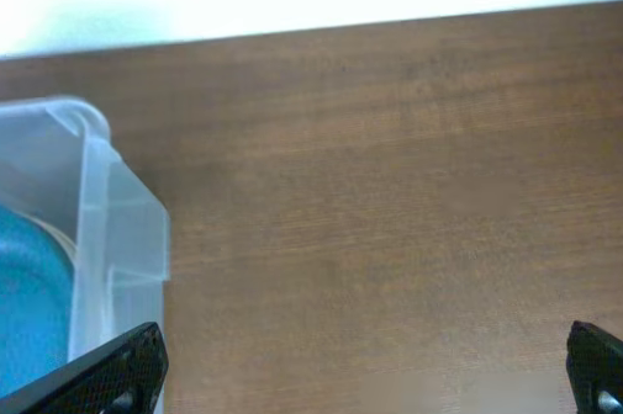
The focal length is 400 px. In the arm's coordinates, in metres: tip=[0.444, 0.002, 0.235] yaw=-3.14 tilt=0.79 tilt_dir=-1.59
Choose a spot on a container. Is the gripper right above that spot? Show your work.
Container: at (47, 169)
Where the gripper would land: (352, 350)
Offset right in the picture ≈ -0.207 m
Offset up in the picture ≈ 0.110 m
Picture right, in the arm's axes = (cos(yaw), sin(yaw)) = (cos(-3.14), sin(-3.14)) = (-1.000, -0.002)
Picture up, in the arm's axes = (-sin(yaw), cos(yaw)) = (0.002, -1.000)
Move = offset right × picture right + offset up × picture up = -0.207 × (-1.000, -0.002) + 0.110 × (0.002, -1.000) = (0.207, -0.110) m
Goal = tip + move = (0.444, 0.002) + (0.207, -0.110) = (0.651, -0.108) m
Length of the move = √(0.207² + (-0.110)²) = 0.234 m
Lined up (within 0.02 m)? 0.234 ≥ 0.02, so no
